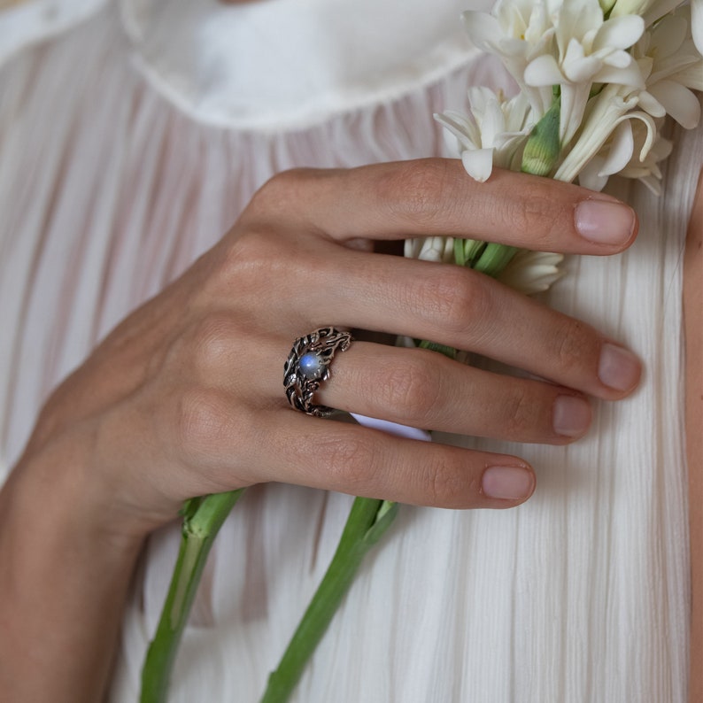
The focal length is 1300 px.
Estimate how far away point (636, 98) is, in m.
0.28
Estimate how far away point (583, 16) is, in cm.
27.8
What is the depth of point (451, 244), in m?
0.32
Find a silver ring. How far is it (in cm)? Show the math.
Pixel: (312, 367)
Endpoints: (296, 409), (328, 327)
Span in pixels = √((328 − 296)² + (409 − 327)²) = 88 px
Real span ≈ 2.1 cm
Depth = focal length × real span / span in pixels = 1300 × 2.1 / 88 = 31.0 cm
